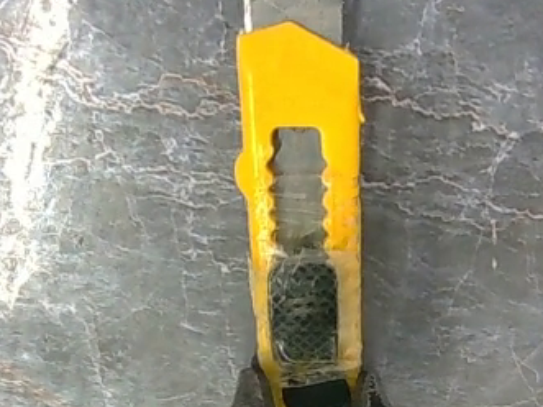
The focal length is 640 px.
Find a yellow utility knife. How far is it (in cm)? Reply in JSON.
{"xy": [301, 79], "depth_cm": 11.7}
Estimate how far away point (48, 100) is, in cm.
12.7
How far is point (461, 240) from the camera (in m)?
0.141
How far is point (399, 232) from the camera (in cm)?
14.0
